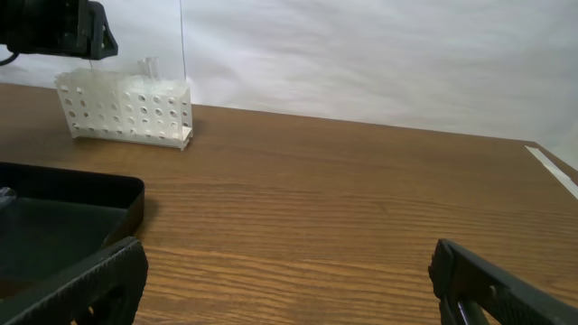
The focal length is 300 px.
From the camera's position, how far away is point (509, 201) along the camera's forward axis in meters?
0.449

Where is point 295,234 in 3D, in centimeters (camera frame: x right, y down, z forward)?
(0.9, 8.0, 34.2)

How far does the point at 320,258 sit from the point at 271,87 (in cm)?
39.5

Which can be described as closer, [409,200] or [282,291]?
[282,291]

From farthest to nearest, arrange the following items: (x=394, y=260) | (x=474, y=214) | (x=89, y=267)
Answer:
(x=474, y=214) > (x=394, y=260) > (x=89, y=267)

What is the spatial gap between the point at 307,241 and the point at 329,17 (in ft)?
1.342

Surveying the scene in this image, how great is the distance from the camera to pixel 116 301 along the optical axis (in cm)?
8.7

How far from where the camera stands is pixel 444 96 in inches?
23.96

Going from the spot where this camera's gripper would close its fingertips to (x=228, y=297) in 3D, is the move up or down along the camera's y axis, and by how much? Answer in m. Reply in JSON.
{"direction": "down", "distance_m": 0.089}

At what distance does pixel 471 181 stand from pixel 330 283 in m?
0.340

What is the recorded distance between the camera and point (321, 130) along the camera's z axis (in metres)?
0.588

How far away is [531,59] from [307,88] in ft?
1.417

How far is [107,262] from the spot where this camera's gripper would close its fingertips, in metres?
0.054

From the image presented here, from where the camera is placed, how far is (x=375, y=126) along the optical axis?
2.085 ft

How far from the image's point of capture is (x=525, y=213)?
16.88 inches

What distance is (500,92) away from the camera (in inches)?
23.64

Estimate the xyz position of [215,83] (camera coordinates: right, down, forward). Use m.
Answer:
(-0.148, -0.168, 0.604)

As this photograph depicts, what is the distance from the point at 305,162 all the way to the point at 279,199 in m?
0.111

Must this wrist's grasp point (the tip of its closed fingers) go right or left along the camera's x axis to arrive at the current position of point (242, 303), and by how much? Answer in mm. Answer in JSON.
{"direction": "left", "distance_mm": 41}

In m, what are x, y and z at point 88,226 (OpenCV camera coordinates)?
(-0.215, 0.066, 0.317)

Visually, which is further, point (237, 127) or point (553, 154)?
point (553, 154)

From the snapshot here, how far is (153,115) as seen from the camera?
1.431 ft

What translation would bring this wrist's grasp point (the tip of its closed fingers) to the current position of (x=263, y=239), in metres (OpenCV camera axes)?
(-0.028, 0.052, 0.231)

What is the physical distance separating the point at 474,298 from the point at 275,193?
1.085 ft

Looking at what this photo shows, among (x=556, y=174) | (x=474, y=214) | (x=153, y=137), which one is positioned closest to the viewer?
(x=474, y=214)

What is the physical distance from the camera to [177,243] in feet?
1.022

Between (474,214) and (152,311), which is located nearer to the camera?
(152,311)
